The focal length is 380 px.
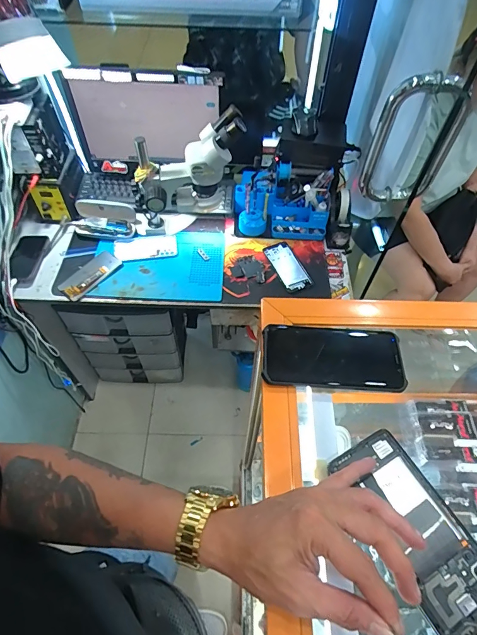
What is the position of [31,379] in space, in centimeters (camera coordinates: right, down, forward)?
(-59.5, 17.9, 110.1)

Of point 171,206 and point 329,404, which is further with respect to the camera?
point 171,206

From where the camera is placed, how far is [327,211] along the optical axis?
102.2 centimetres

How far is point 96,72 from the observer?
0.817 m

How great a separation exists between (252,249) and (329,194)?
0.812 feet

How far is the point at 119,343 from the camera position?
1280 mm

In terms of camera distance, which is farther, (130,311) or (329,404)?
(130,311)

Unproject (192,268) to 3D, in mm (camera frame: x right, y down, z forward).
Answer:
(-120, -128, 991)

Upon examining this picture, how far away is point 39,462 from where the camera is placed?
34.6 cm

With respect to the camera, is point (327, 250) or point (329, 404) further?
point (327, 250)

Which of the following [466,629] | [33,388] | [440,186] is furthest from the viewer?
[440,186]

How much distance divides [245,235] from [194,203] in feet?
0.554

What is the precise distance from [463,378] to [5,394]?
1043 millimetres

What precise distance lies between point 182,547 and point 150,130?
3.246 ft

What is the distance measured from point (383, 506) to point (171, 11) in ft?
3.735

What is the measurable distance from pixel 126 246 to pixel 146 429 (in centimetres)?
76.9

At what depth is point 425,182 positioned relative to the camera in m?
0.895

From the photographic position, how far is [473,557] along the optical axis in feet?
1.042

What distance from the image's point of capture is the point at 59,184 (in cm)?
95.6

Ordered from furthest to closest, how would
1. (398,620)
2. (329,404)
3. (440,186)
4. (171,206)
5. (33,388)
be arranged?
(440,186) → (33,388) → (171,206) → (329,404) → (398,620)

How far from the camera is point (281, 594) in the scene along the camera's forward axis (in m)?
0.260

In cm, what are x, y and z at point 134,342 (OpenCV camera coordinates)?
(-34.7, 8.3, 128.0)

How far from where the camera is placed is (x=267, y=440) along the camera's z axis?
0.367 metres
